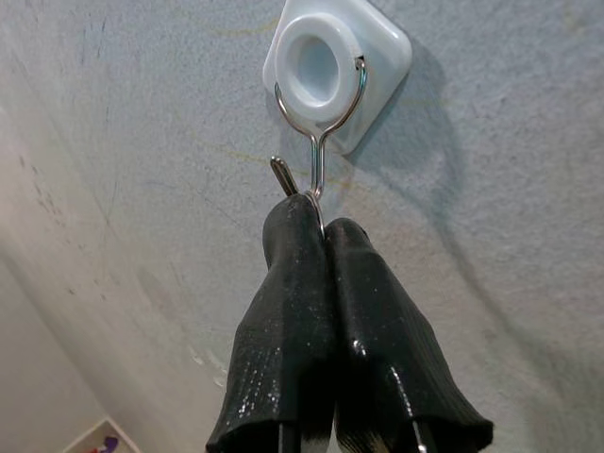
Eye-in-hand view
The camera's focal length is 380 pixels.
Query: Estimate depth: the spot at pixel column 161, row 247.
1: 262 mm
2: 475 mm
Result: 1
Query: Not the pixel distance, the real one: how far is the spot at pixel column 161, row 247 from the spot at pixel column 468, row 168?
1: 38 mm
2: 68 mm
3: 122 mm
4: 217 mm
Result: 4
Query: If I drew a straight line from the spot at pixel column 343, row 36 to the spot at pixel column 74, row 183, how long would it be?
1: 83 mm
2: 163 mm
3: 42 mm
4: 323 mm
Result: 4
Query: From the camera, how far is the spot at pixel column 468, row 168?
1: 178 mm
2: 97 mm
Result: 2
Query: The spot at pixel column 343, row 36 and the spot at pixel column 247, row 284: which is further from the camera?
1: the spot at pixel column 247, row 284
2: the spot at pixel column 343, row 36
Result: 1
